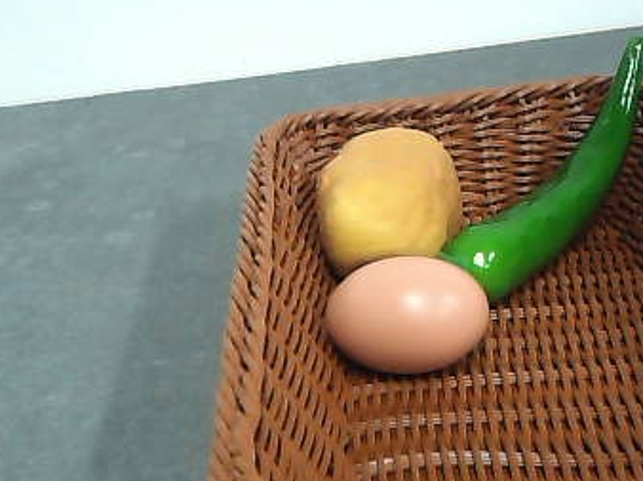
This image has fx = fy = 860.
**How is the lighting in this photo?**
Bright and fairly even

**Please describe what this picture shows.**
A brown woven basket on a grey surface holds an egg, a green chili pepper and a yellowish, potato-like item.

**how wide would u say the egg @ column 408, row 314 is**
I'd estimate 5.9 cm.

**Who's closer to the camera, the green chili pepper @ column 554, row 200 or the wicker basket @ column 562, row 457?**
The wicker basket, by the look of it.

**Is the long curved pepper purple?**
No, the long curved pepper is green.

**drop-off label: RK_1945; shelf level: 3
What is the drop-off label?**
The drop-off label is RK_1945.

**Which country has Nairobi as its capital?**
Nairobi is the capital of Kenya.

